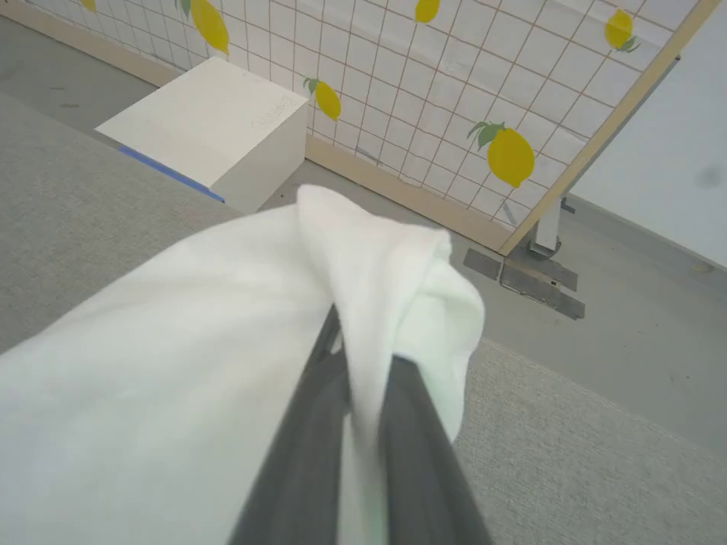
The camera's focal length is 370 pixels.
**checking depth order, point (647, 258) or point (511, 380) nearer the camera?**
point (511, 380)

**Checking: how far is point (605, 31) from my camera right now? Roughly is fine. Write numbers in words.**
forty-five centimetres

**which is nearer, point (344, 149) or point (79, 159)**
point (79, 159)

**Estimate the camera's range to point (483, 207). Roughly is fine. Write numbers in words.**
seventy-one centimetres

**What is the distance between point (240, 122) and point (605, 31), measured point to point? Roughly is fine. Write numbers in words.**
fifty-three centimetres

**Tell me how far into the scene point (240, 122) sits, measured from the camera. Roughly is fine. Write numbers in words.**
sixty-three centimetres

